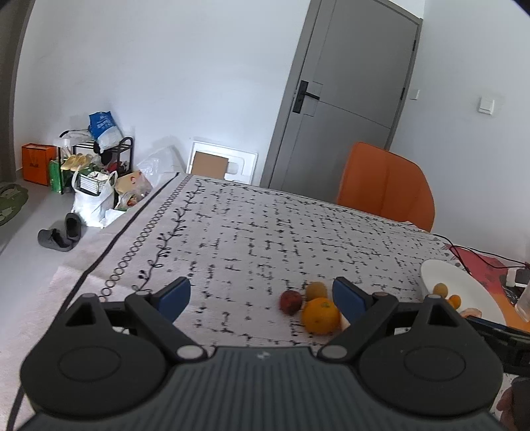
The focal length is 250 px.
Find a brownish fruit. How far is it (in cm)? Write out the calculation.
Pixel: (291, 300)
Endpoints: (286, 313), (295, 290)
Size in pixels = √((295 - 286)² + (313 - 290)²) = 25 px
True size ≈ 2.5 cm
Depth = focal length × true size / size in pixels = 250 × 2.5 / 25 = 25.0 cm
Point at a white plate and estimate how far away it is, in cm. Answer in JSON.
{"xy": [459, 281], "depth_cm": 33.8}
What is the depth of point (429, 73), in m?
1.174
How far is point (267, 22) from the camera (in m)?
1.250
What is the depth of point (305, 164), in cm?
172.6
